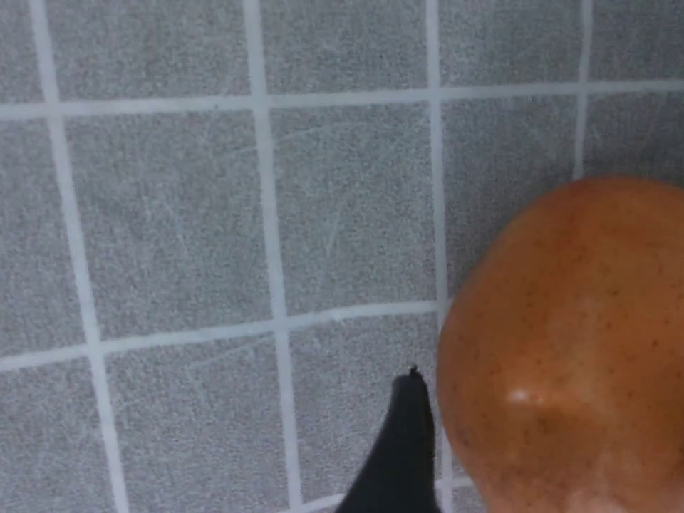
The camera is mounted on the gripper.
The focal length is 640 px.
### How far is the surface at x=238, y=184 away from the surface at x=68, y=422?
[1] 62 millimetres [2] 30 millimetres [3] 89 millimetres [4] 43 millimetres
[1]

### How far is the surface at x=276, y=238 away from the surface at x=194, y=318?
25 millimetres

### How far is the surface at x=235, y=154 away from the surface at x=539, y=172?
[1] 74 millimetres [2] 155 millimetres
[1]

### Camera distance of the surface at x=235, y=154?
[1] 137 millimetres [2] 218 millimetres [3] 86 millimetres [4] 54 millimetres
[1]

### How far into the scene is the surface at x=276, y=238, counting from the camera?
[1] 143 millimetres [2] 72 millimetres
[1]

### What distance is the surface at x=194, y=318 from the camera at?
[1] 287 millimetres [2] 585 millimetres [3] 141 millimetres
[3]

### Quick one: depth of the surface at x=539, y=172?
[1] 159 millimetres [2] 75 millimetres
[1]

